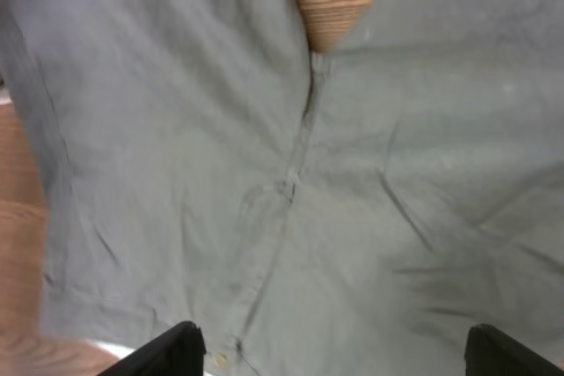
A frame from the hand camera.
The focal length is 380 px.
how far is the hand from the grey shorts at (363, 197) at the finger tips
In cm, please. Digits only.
23.0

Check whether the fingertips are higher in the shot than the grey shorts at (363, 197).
no

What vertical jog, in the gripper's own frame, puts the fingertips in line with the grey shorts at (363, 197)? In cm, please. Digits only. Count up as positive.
-5.5

